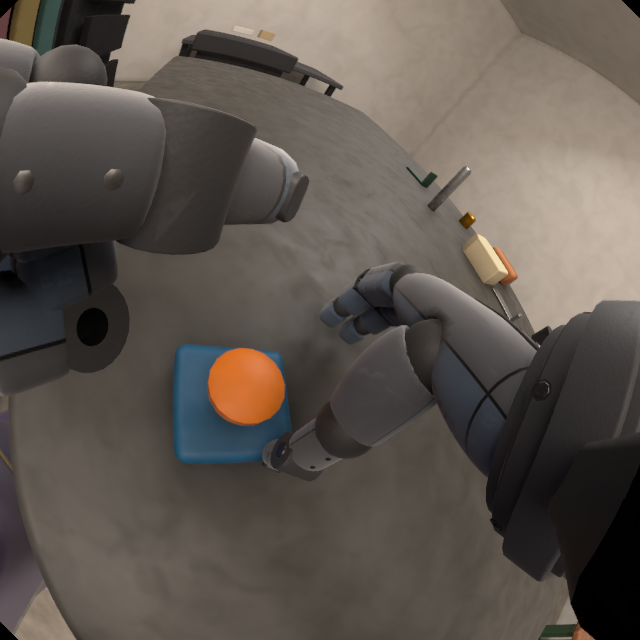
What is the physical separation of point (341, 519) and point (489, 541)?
0.20 metres

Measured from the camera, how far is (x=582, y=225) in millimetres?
2216

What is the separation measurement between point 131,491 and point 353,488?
0.13 metres

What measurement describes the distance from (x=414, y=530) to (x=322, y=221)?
0.30 meters

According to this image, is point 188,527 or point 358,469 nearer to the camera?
point 188,527

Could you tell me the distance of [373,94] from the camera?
3200 millimetres

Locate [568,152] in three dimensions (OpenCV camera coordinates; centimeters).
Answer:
(367.8, -247.9, 208.7)

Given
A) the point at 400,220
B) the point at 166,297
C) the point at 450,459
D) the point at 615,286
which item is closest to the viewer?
the point at 166,297

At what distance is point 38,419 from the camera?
0.08m

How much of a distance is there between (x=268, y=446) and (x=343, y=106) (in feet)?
3.96

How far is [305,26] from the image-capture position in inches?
76.55

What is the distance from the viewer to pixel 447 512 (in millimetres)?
165

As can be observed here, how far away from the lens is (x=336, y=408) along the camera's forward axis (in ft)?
0.27

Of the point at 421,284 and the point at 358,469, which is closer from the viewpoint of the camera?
the point at 421,284

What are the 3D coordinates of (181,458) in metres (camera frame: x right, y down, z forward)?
(-0.063, 0.063, 0.098)

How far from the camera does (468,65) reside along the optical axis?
8.636 ft

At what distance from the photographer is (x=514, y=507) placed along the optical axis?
0.03m

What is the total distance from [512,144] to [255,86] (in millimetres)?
4633

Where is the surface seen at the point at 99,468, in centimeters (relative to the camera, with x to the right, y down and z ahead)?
(-11.2, 7.5, 8.6)

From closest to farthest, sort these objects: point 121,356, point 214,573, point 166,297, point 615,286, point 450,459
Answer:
point 214,573
point 121,356
point 166,297
point 450,459
point 615,286

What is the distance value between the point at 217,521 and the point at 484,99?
19.316 ft

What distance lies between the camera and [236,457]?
110 millimetres

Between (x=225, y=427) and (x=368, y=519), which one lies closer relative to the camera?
(x=225, y=427)
